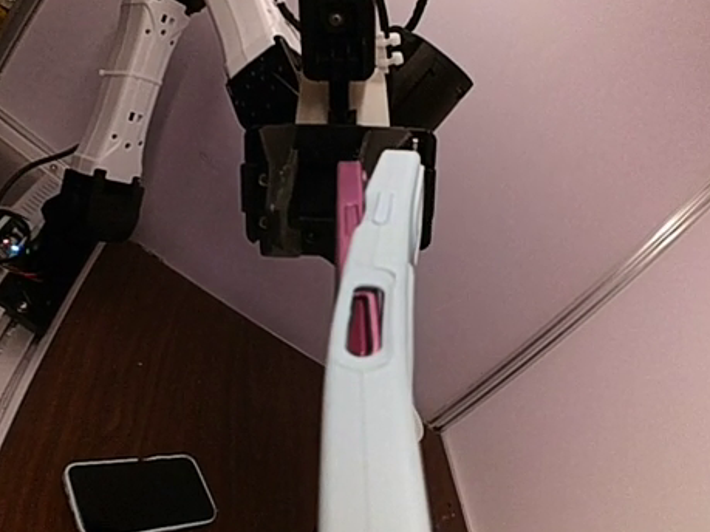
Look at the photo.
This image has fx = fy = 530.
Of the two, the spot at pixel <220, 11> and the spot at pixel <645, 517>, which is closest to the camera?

the spot at pixel <220, 11>

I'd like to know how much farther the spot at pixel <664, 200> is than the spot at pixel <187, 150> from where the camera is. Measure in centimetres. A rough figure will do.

15 centimeters

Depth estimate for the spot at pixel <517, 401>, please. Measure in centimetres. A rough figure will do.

94 centimeters

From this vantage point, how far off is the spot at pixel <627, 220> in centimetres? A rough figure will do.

85 centimeters

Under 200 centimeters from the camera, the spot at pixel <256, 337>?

yes

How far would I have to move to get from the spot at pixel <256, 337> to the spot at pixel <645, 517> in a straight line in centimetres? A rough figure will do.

64 centimeters

